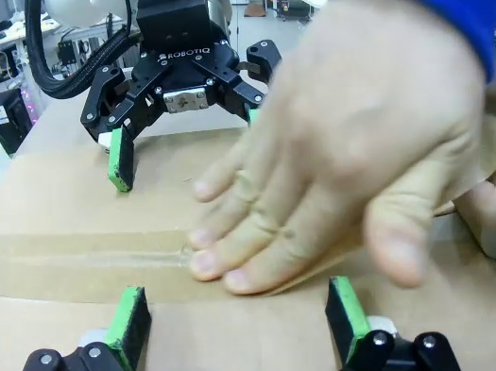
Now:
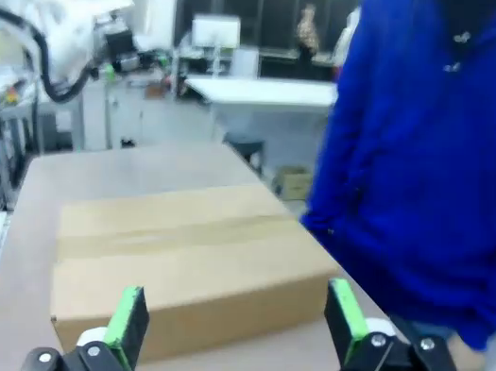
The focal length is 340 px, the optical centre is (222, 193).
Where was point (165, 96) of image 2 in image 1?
[267, 13]
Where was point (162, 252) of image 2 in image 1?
hidden
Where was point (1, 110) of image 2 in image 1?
[69, 33]
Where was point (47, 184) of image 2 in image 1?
[70, 114]
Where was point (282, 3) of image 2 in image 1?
out of view
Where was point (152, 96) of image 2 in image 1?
[253, 14]
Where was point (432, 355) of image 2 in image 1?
on the gripper
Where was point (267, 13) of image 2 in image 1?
out of view
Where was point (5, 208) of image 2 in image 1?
hidden
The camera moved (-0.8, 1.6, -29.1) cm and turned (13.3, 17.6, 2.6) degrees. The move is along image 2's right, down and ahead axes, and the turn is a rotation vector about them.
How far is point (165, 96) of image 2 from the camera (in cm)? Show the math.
In image 1: (267, 13)
Lens distortion: too large to triangulate
Depth by eye ≈ 494.5 cm
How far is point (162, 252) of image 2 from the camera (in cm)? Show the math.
In image 1: hidden, so can't triangulate
Depth by eye ≈ 41.7 cm
